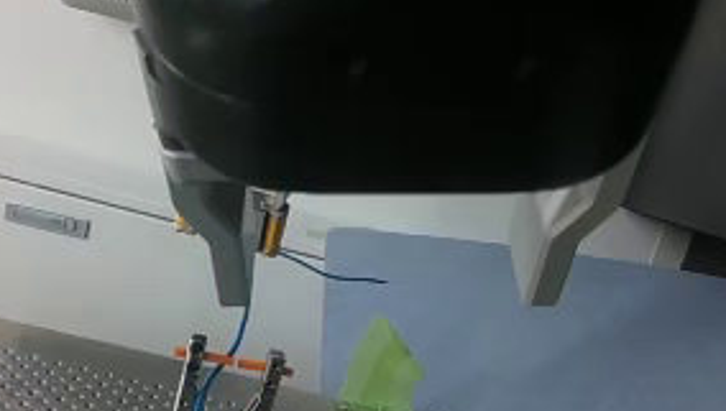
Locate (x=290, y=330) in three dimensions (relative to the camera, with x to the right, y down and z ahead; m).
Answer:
(-0.106, 0.182, 1.113)

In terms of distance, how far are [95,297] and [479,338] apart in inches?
21.78

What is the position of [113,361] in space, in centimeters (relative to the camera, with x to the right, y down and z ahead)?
(-20.7, 12.9, 63.0)

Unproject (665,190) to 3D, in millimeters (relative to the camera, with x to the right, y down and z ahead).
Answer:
(454, -22, 1198)

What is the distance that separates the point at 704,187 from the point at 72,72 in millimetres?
999

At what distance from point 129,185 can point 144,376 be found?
60.3 cm

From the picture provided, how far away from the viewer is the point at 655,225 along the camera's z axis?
1.387 metres

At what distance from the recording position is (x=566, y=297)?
1060 millimetres

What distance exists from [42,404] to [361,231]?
2.117 ft

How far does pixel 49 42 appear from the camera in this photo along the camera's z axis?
126.4 centimetres

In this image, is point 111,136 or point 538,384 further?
point 111,136

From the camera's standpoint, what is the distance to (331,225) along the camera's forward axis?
1.223 metres

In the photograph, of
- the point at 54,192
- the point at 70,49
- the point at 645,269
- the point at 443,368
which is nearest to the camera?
the point at 443,368

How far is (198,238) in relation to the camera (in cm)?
110.6

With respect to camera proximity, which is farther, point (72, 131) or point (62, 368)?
point (72, 131)

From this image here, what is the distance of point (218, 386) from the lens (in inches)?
25.24

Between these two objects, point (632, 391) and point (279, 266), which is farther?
point (279, 266)

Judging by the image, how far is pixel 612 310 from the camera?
41.47 inches

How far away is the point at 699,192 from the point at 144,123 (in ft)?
2.875

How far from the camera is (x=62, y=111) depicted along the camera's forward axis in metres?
1.283

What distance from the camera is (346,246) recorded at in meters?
1.079

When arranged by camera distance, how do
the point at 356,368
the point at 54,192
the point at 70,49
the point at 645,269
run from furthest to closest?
the point at 70,49 > the point at 645,269 > the point at 54,192 > the point at 356,368

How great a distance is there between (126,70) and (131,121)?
0.272ft
